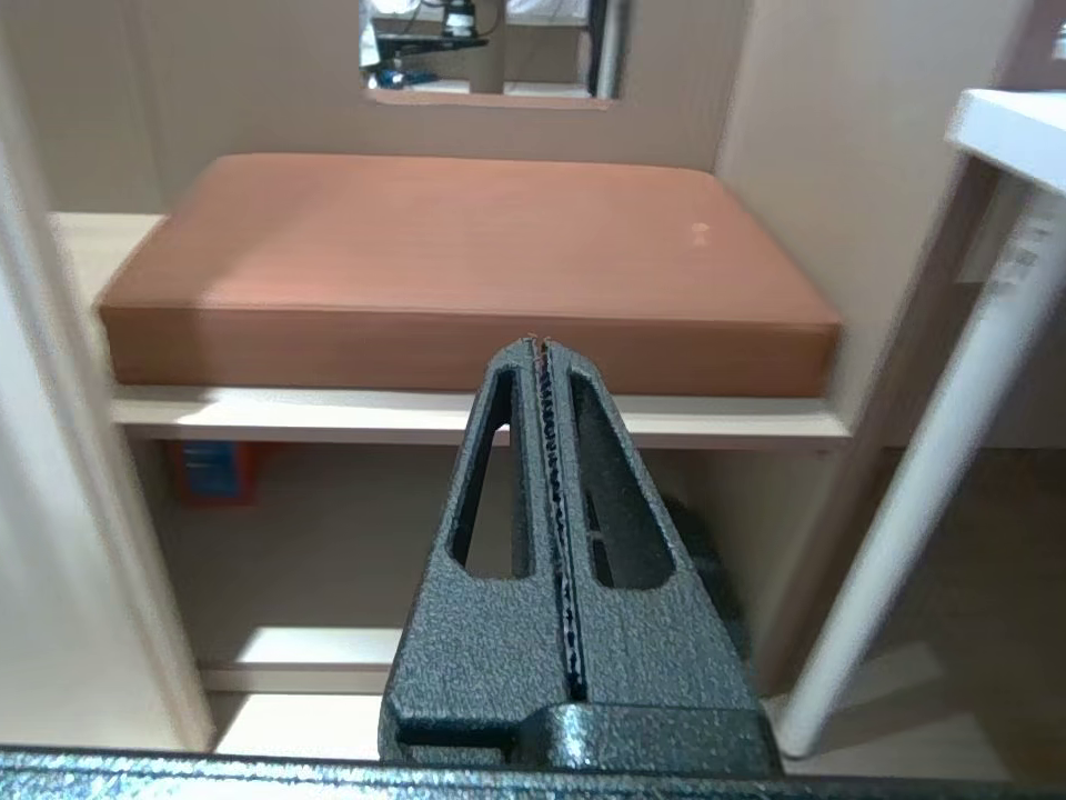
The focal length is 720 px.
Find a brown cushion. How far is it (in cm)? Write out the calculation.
Position in the image: (339, 270)
Opposite edges: (122, 267), (808, 280)
Apparent size = √((808 − 122)² + (280 − 267)²) = 686 px
Actual size ≈ 67.5 cm
Distance = focal length × actual size / apparent size = 720 × 67.5 / 686 = 70.8 cm
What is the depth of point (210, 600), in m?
0.906
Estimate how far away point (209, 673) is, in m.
0.846
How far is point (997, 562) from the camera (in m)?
1.091
